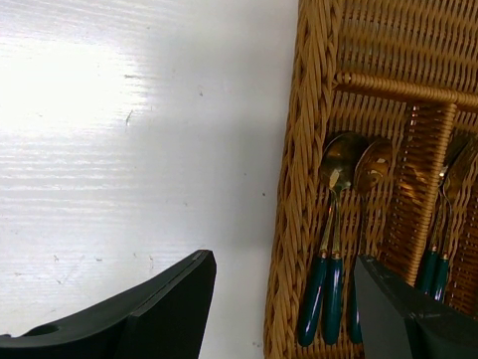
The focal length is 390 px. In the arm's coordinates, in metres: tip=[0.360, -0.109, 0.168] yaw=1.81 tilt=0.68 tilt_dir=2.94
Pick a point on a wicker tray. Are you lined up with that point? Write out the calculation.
Wicker tray: at (410, 60)
Going straight down, the gripper lands at: (221, 186)
Gap right in the image: about 0.148 m
Gap up in the image: about 0.093 m
Image right, in the arm's axes = (cos(yaw), sin(yaw)) = (cos(1.81), sin(1.81)) = (-0.237, 0.972)
Image up, in the arm's axes = (-sin(yaw), cos(yaw)) = (-0.972, -0.237)
Move = gap right * image right + gap up * image up = 0.148 * (-0.237, 0.972) + 0.093 * (-0.972, -0.237) = (-0.125, 0.122) m
Goal = tip + move = (0.360, -0.109) + (-0.125, 0.122) = (0.235, 0.013) m
Length of the move = sqrt((-0.125)^2 + 0.122^2) = 0.175 m
Lined up (within 0.02 m)? 0.175 >= 0.02, so no
